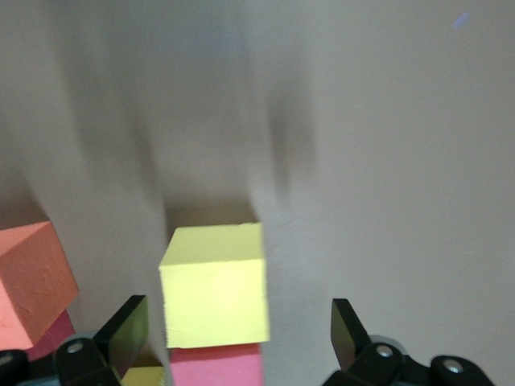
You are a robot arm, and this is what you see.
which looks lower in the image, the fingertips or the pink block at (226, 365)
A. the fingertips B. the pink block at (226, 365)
B
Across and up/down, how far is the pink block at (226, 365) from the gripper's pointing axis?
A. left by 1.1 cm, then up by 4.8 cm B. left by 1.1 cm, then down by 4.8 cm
B
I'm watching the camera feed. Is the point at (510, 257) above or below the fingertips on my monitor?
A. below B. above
B
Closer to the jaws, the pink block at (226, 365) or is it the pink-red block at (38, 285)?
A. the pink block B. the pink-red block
A
